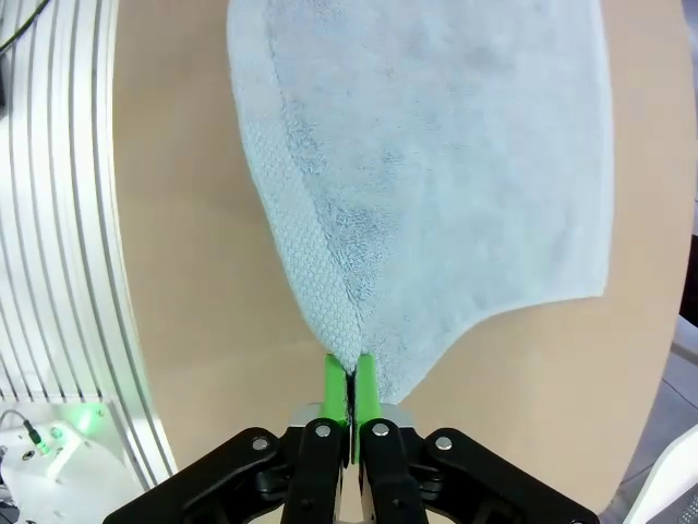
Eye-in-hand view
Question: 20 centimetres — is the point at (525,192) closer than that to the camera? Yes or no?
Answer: No

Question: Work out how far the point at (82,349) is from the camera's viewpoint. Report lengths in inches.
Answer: Somewhere near 15.0 inches.

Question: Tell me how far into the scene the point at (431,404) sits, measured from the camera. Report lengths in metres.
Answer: Close to 0.323 metres.

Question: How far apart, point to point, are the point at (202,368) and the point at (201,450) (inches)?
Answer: About 3.2 inches apart.

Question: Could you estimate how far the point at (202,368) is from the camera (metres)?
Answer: 0.274 metres from the camera.

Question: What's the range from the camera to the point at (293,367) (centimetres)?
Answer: Roughly 28.8 centimetres from the viewpoint.

